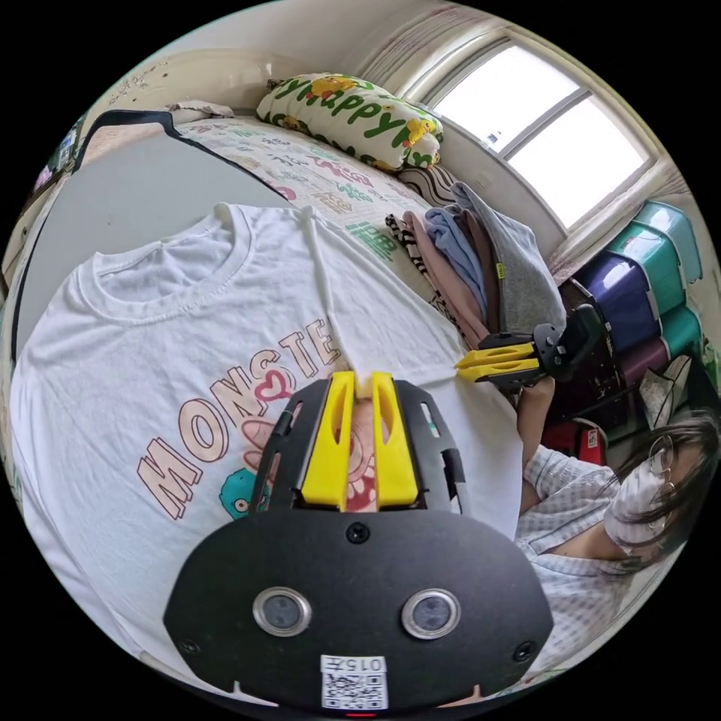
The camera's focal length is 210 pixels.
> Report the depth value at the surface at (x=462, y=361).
It's roughly 25.5 centimeters from the lens.
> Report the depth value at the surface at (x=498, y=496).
It's roughly 21.2 centimeters from the lens.
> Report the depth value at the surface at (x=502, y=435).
It's roughly 26.9 centimeters from the lens.
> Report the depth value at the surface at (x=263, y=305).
It's roughly 16.4 centimeters from the lens.
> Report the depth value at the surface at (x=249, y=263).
It's roughly 17.2 centimeters from the lens.
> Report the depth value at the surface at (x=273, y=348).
It's roughly 15.4 centimeters from the lens.
